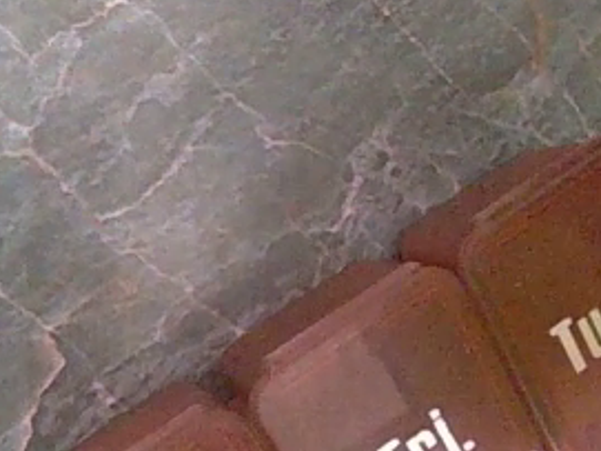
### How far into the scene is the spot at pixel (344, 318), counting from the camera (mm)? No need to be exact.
The camera sees the spot at pixel (344, 318) at a depth of 97 mm.

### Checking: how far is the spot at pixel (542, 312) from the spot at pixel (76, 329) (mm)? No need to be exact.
The estimated distance from the spot at pixel (76, 329) to the spot at pixel (542, 312) is 56 mm.

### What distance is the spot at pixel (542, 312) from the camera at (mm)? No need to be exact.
The photo places the spot at pixel (542, 312) at a depth of 101 mm.

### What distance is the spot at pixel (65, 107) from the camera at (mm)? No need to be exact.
Seen from the camera, the spot at pixel (65, 107) lies at a depth of 106 mm.

